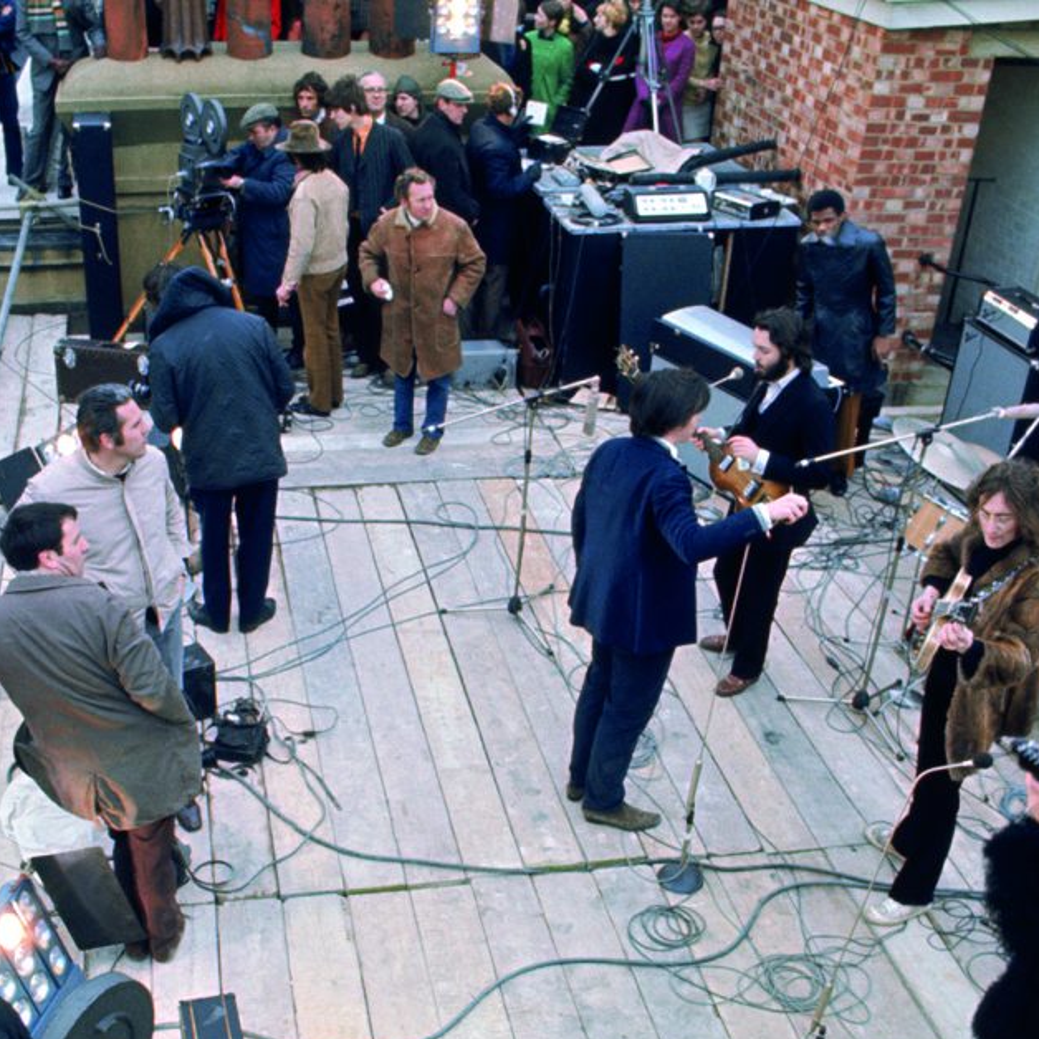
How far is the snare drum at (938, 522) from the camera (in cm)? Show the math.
Opposite edges: (948, 508), (914, 550)
Actual span ≈ 23.4 cm
Apparent span = sqrt((948 - 914)^2 + (550 - 508)^2) = 54 px
Focal length ≈ 1350 px
Distance from the camera = focal length * actual span / apparent span = 1350 * 23.4 / 54 = 585.0 cm
